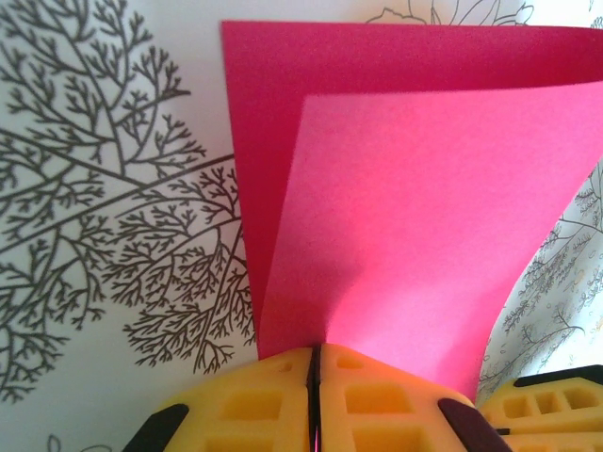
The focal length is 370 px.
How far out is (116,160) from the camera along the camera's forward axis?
0.174ft

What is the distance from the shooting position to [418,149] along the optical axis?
0.268ft

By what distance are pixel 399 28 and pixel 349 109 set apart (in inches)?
0.79

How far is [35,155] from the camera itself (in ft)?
0.156

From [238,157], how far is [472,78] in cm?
5.7

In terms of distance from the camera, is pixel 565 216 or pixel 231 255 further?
pixel 565 216

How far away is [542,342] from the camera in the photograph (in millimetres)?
193

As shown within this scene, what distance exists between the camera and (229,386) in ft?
0.228

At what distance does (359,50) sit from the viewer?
68 millimetres

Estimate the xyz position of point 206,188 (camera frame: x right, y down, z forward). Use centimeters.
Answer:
(-1.7, -0.6, 6.2)

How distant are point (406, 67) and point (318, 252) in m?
0.042

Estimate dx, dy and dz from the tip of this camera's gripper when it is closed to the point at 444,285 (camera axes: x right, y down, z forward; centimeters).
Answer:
(4.0, -1.6, 1.7)

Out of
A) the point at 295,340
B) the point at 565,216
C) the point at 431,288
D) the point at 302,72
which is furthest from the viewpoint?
the point at 565,216

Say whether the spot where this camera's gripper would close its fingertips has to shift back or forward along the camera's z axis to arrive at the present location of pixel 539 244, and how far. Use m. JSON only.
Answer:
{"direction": "forward", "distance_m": 0.045}

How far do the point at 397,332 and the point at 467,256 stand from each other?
0.032 metres

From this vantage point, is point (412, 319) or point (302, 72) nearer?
point (302, 72)

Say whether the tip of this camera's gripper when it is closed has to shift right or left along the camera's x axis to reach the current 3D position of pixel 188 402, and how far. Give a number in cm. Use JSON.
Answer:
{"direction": "left", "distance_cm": 2.2}

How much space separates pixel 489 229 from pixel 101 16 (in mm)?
109

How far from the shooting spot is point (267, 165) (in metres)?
0.066

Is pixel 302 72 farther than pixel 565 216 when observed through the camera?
No

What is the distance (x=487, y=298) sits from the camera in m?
0.131

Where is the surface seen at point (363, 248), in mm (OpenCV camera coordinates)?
(14, 5, 86)

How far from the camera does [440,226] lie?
0.097 m

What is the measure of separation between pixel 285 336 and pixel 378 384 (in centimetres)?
2.4

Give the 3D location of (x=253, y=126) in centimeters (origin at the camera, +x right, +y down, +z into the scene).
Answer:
(-0.9, -1.7, 6.3)

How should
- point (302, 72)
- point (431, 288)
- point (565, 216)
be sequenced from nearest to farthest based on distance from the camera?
1. point (302, 72)
2. point (431, 288)
3. point (565, 216)

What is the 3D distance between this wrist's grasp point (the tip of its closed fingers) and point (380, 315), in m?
0.022
